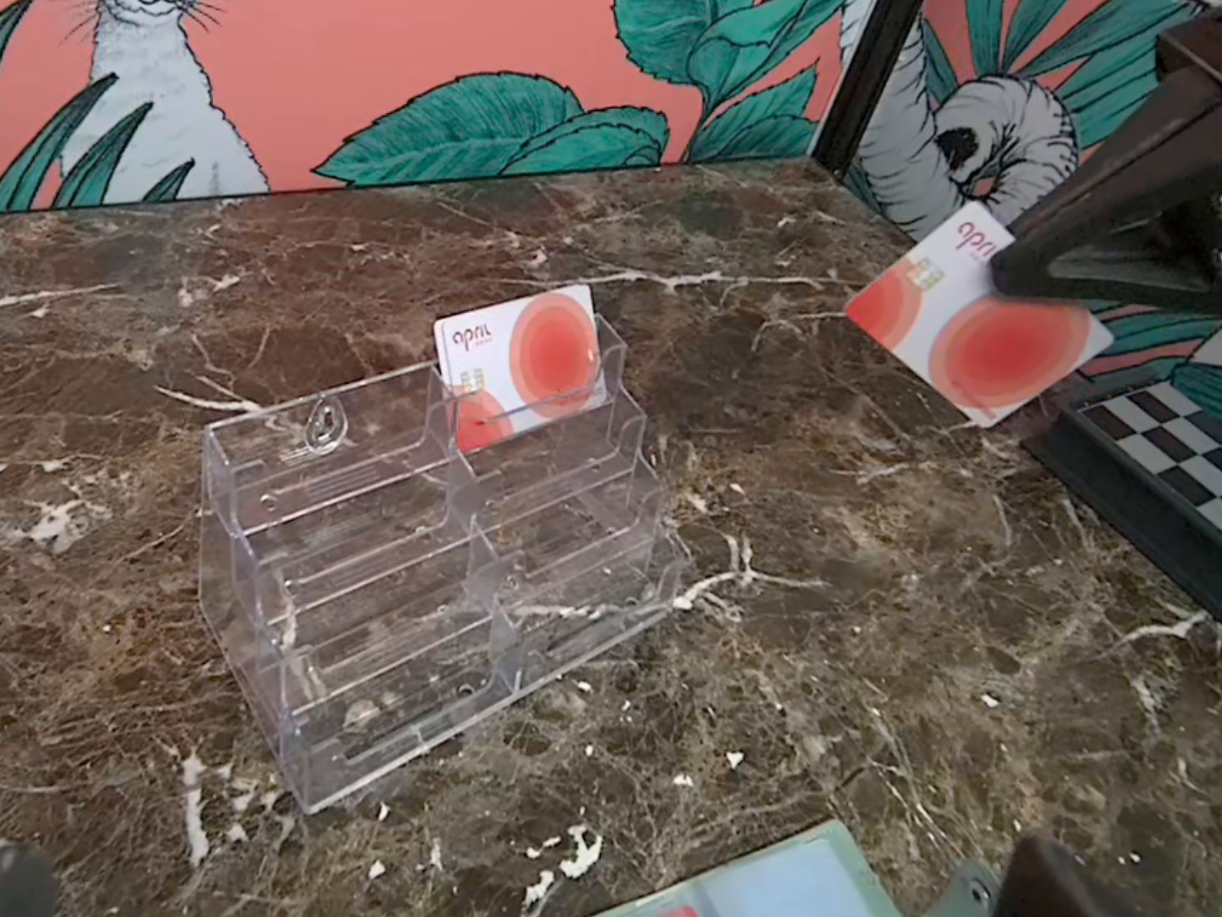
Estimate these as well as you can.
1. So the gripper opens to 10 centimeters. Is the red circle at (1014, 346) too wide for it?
no
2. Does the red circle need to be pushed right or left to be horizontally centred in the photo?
left
